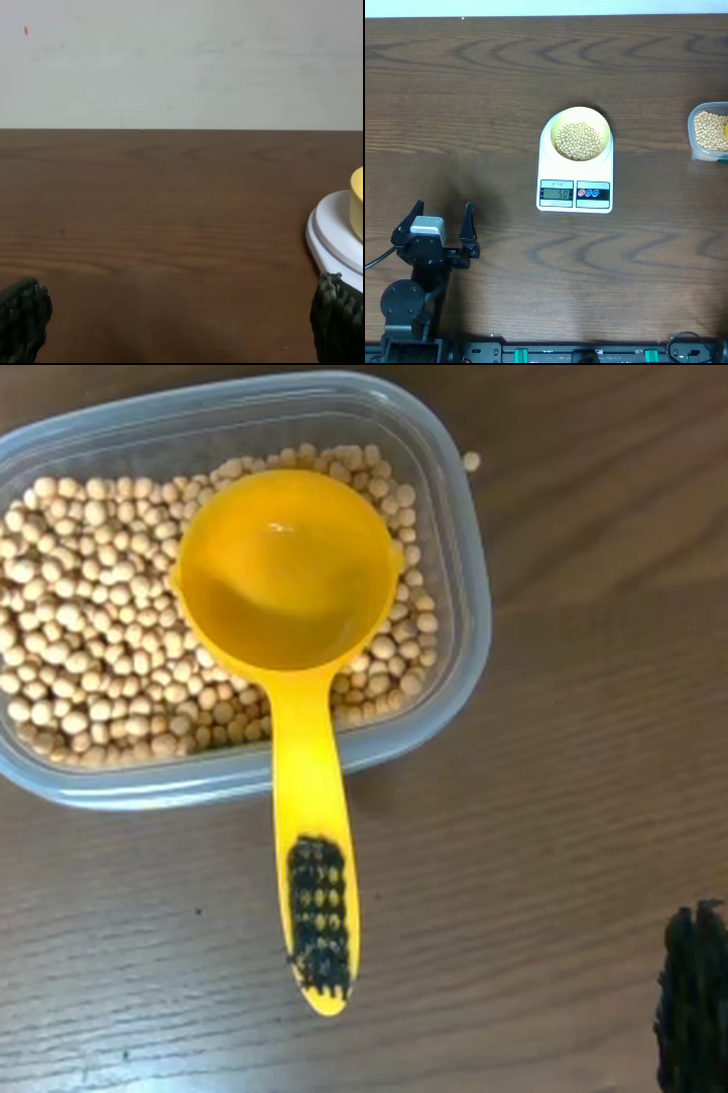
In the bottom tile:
viewer distance to the empty yellow scoop seen at (x=292, y=561) (millimetres) ... 249
pixel (x=292, y=552) z-depth (millimetres) ... 249
pixel (x=143, y=803) vs pixel (x=607, y=996) nearer ... pixel (x=143, y=803)
pixel (x=245, y=996) depth value (millimetres) ... 296
measured depth of pixel (x=57, y=566) (millimetres) ... 240
pixel (x=69, y=896) distance to camera (millimetres) ... 289
pixel (x=392, y=825) depth estimate (millimetres) ... 308
estimated 3D distance, the empty yellow scoop seen at (x=292, y=561) to pixel (x=69, y=896) (millimetres) ... 152
